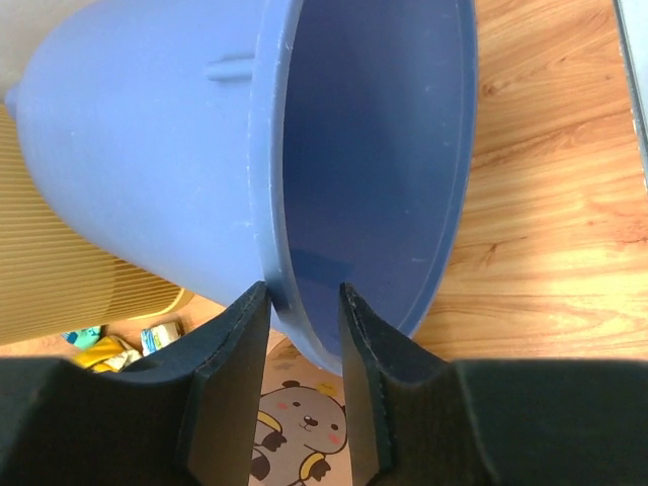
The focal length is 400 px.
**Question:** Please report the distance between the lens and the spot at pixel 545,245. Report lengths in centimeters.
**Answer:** 29.5 cm

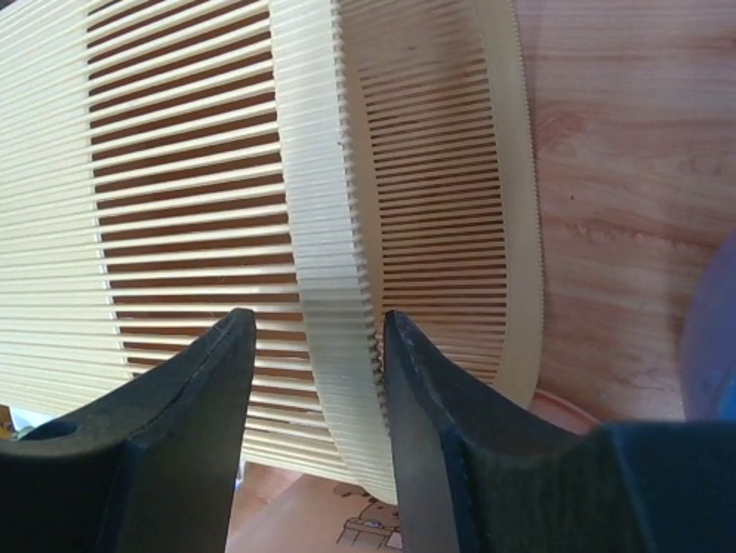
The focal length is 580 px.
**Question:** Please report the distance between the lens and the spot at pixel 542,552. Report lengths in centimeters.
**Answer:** 4.5 cm

